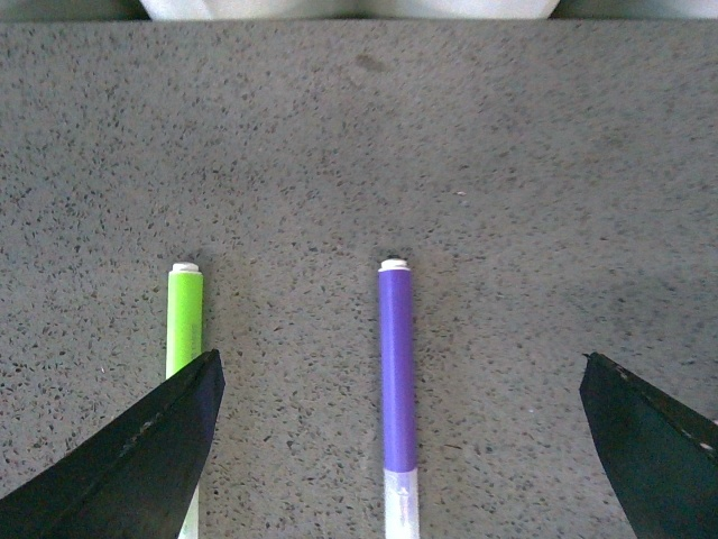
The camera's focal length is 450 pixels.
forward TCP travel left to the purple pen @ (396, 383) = 0.074 meters
